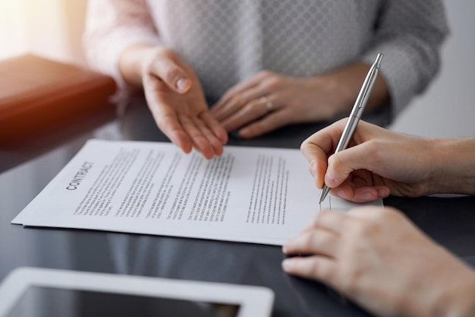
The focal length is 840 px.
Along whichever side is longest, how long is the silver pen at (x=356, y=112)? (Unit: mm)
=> 133 millimetres.
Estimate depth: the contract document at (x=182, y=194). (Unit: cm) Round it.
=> 71 centimetres.
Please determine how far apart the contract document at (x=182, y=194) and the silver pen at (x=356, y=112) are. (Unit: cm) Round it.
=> 16 centimetres.
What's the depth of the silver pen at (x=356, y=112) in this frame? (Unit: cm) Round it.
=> 69 centimetres.
